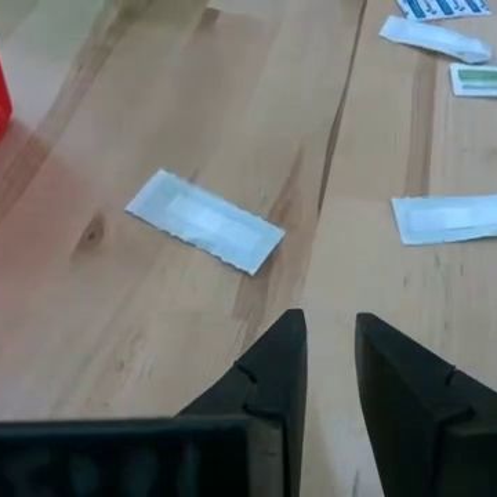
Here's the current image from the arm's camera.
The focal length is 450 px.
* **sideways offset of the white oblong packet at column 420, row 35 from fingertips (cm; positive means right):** +5.9
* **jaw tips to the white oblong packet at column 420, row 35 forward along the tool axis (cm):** 17.5
